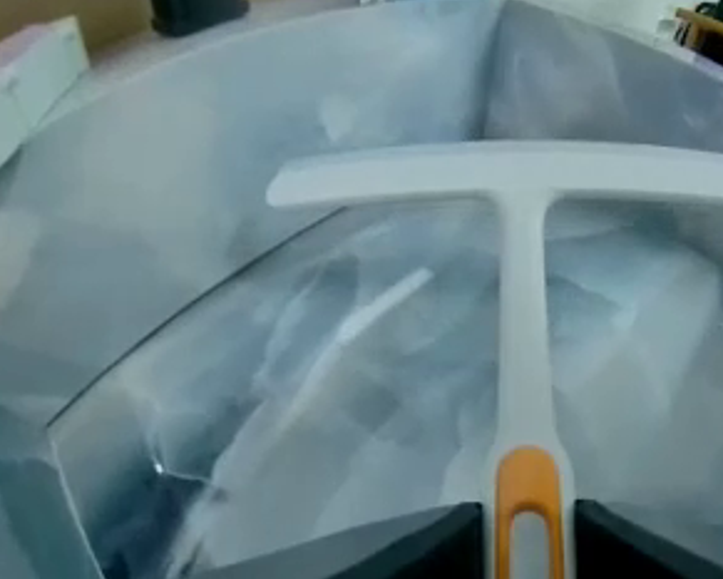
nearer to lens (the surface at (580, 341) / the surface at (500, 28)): The surface at (580, 341).
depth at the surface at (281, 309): 23.6 centimeters.
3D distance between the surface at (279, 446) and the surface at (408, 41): 24.5 centimeters.
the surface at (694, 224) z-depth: 19.3 centimeters.
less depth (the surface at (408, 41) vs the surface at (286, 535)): The surface at (286, 535).
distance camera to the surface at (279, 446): 18.0 centimeters.
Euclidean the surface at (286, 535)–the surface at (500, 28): 35.5 centimeters.
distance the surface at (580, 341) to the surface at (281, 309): 17.4 centimeters.
